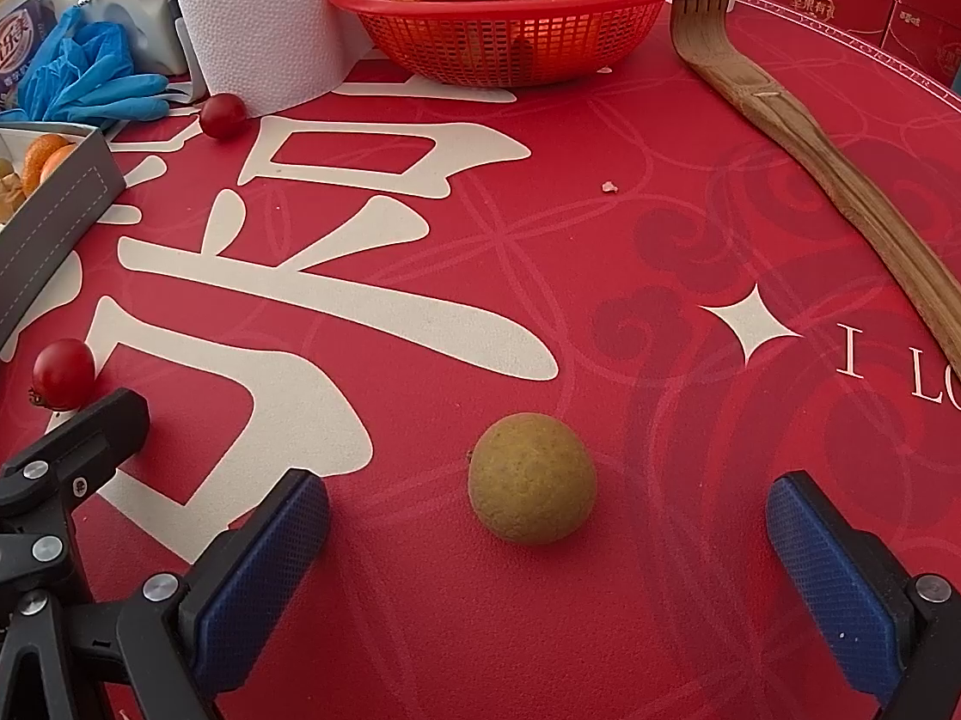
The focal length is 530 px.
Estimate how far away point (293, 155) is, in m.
0.19
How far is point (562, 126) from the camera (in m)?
0.20
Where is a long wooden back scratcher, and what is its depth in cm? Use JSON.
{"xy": [920, 286], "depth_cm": 14.1}
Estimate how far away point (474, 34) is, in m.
0.17
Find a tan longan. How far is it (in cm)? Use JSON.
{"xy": [530, 477], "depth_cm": 9.3}
